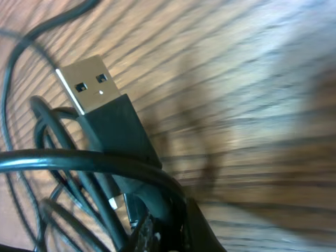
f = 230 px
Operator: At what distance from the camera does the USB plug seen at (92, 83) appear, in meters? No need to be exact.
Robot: It's 0.08 m away.
